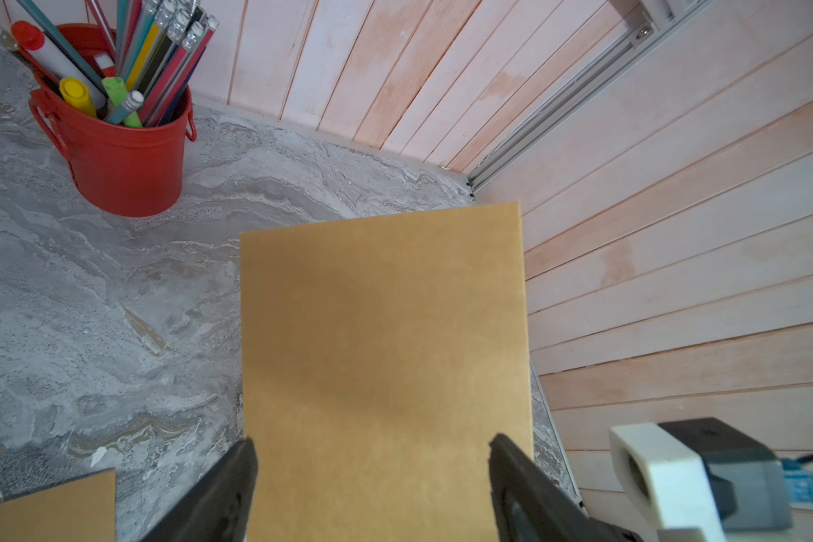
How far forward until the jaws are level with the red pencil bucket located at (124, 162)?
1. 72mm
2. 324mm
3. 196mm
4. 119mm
3. 196mm
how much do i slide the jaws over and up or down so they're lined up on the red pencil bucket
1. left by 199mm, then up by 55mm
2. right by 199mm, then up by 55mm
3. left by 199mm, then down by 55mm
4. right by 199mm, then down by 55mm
1. left by 199mm, then up by 55mm
